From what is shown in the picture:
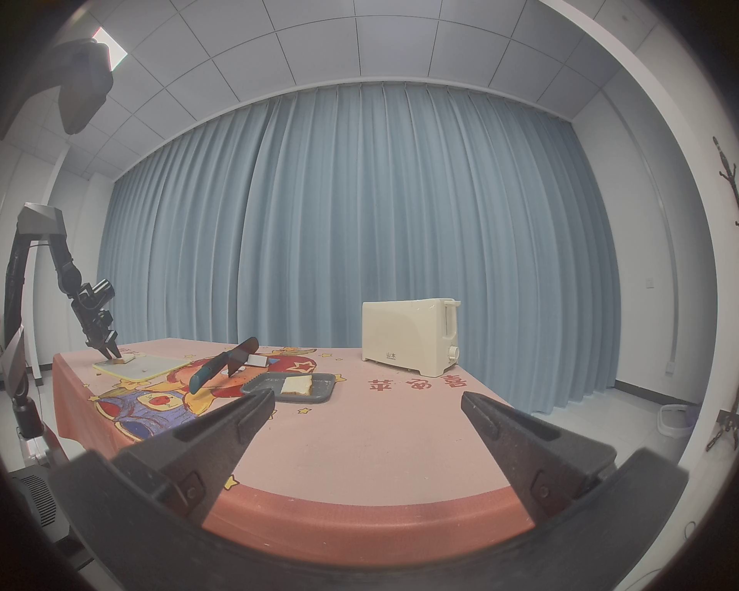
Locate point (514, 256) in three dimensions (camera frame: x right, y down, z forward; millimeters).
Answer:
(980, -257, 1152)

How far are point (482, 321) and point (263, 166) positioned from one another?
189.8cm

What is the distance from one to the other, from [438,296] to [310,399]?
1.045 metres

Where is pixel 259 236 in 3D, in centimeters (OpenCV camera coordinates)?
(-75.2, -41.0, 127.2)

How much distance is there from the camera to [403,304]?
441 mm

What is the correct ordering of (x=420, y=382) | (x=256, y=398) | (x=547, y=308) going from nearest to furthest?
(x=256, y=398)
(x=420, y=382)
(x=547, y=308)

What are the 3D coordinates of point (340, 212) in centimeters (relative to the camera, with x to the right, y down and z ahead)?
(-17.6, -52.9, 123.5)

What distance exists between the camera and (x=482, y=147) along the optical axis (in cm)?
121.0

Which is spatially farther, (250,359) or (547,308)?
(547,308)

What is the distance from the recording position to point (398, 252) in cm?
118.7

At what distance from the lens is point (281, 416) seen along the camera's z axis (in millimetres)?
242

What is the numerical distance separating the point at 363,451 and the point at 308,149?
1705 mm

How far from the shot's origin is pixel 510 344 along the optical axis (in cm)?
113.1

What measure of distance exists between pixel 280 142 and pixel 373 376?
1800mm

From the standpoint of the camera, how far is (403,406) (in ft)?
0.906

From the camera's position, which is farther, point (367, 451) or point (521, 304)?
point (521, 304)

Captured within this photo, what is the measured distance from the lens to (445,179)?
47.57 inches

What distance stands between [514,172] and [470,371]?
1.507 meters

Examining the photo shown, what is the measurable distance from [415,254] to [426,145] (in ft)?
2.837

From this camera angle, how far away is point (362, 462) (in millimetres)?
162

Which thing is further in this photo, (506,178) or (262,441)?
(506,178)

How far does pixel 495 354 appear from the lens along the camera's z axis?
1140 mm

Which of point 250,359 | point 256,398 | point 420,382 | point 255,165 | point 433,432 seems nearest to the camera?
point 256,398
